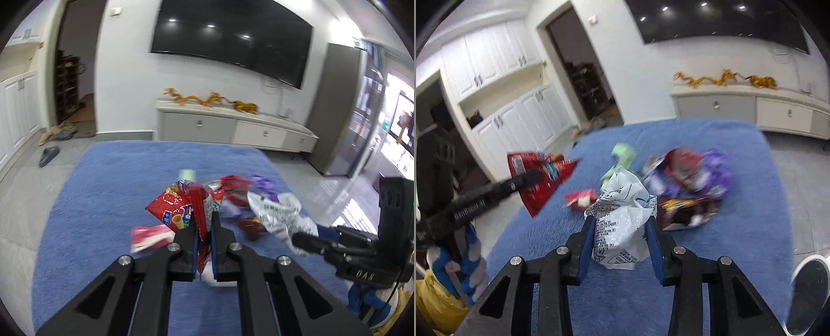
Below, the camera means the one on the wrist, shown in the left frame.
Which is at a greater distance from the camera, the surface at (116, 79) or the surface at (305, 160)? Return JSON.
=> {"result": "surface at (305, 160)"}
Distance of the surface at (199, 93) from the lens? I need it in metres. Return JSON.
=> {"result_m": 1.27}
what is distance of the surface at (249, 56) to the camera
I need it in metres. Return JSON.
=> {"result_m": 1.07}
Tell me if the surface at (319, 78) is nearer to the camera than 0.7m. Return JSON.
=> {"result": false}
